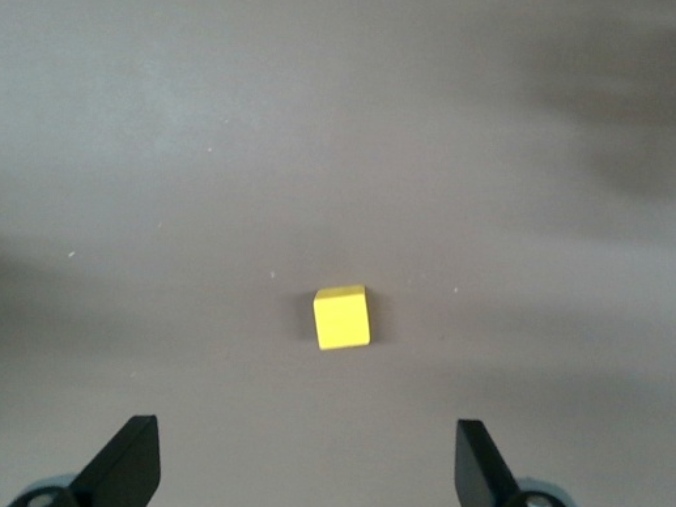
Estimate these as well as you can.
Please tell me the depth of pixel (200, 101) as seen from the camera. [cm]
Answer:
51.3 cm
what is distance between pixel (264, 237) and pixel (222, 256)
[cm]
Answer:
5.0 cm
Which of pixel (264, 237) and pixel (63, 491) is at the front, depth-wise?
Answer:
pixel (63, 491)
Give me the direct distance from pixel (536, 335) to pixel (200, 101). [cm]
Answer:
42.0 cm
